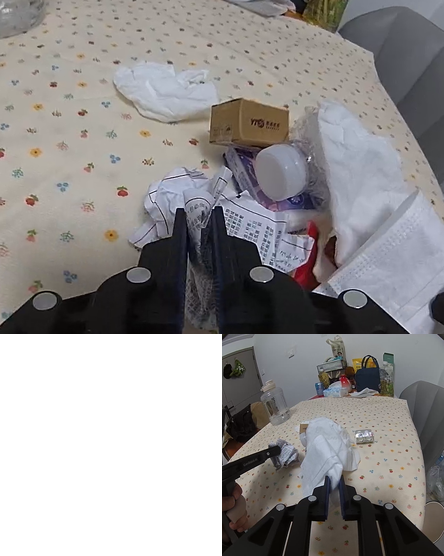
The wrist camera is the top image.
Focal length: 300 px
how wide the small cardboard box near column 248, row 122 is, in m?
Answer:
0.029 metres
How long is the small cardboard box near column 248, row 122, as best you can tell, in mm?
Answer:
54 millimetres
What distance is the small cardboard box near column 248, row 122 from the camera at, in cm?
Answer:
18.1 centimetres
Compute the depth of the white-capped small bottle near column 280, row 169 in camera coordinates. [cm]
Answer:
16.2 centimetres
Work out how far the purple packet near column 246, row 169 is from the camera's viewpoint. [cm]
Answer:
19.6 centimetres
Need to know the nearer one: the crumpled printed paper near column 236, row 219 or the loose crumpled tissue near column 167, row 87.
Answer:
The crumpled printed paper
